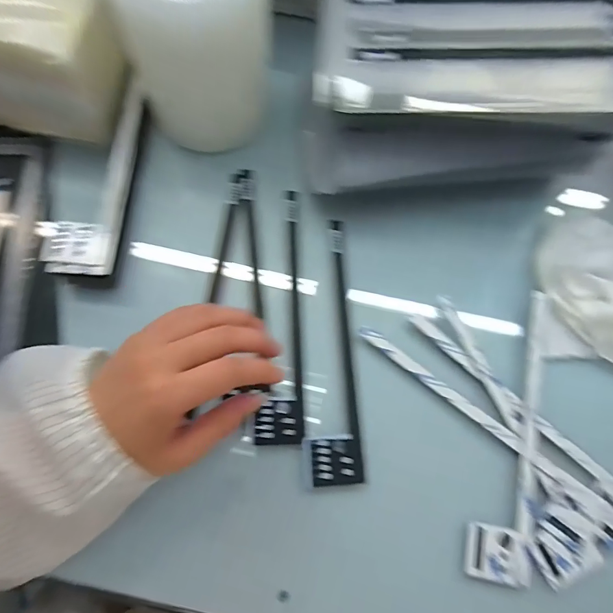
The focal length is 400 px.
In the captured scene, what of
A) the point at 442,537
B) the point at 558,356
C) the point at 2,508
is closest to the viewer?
the point at 2,508

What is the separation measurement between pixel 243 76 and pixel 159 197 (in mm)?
125

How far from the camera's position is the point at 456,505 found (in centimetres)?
30.1

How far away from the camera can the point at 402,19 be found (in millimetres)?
307

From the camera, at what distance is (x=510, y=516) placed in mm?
300

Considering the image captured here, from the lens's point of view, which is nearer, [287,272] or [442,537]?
[442,537]

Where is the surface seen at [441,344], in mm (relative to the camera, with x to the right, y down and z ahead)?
(111, 32, 338)

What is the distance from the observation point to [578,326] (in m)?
0.338

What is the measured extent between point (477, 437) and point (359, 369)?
0.344ft

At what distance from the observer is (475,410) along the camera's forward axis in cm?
32.4

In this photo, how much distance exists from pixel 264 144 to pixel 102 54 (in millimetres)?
143

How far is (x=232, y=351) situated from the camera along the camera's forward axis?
0.244 m

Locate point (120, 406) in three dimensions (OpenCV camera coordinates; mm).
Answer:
(-103, 56, 217)

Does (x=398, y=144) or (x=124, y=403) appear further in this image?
(x=398, y=144)

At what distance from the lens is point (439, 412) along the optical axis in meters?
0.324

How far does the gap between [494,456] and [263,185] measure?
0.300 metres

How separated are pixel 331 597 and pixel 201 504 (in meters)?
0.118

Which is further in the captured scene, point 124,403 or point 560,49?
point 560,49

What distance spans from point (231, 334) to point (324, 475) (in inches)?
5.43

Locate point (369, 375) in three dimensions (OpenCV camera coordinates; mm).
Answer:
(51, 58, 331)

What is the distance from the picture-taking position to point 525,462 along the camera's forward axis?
31.1cm

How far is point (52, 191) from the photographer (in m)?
0.364

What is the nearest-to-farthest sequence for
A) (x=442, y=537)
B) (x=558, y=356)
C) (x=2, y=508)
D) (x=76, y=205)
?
(x=2, y=508) < (x=442, y=537) < (x=558, y=356) < (x=76, y=205)
